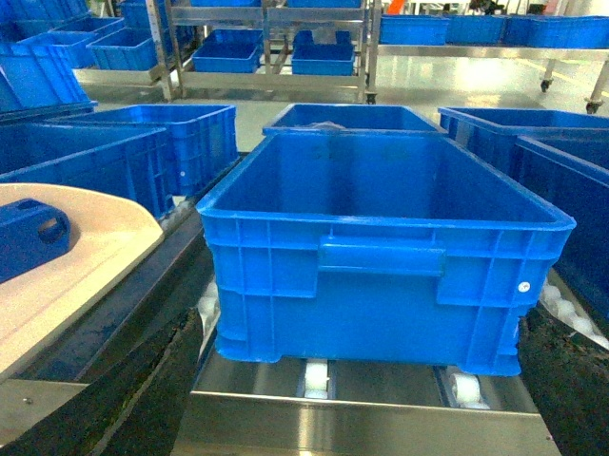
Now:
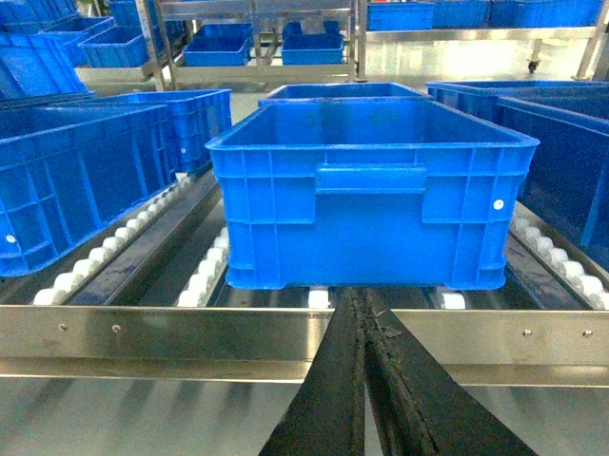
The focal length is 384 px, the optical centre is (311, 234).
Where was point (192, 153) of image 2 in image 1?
[192, 176]
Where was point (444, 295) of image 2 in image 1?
[456, 377]
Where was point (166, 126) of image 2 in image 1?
[165, 150]
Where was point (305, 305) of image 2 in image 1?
[301, 383]
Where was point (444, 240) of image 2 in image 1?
[460, 321]
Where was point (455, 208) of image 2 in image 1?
[475, 289]
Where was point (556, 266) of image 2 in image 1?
hidden
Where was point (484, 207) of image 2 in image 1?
[508, 290]
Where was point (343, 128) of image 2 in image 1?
[351, 161]
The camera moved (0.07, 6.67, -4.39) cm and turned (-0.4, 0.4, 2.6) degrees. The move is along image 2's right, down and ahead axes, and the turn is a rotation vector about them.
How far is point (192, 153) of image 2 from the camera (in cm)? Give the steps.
Same point in image 1: (192, 176)
Lens distortion: small
With the camera's turn undone = (192, 176) rotated by (0.4, -0.4, -2.6) degrees = (186, 179)
Disparity in y = 179 - 153 = 26 px
Pixels from centre = 179 - 234 = -55 px
Depth = (focal length * move down - pixels from centre * move ahead) / disparity = (384 * 6.67 - (-55) * (-4.39)) / 26 = (2561.28 - 241.45) / 26 = 2319.83 / 26 = 89.2 cm
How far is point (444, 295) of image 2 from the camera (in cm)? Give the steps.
Same point in image 1: (456, 377)
Lens distortion: small
With the camera's turn undone = (456, 377) rotated by (0.4, -0.4, -2.6) degrees = (459, 367)
Disparity in y = 367 - 295 = 72 px
Pixels from centre = 367 - 234 = 133 px
Depth = (focal length * move down - pixels from centre * move ahead) / disparity = (384 * 6.67 - 133 * (-4.39)) / 72 = (2561.28 - (-583.87)) / 72 = 3145.15 / 72 = 43.7 cm
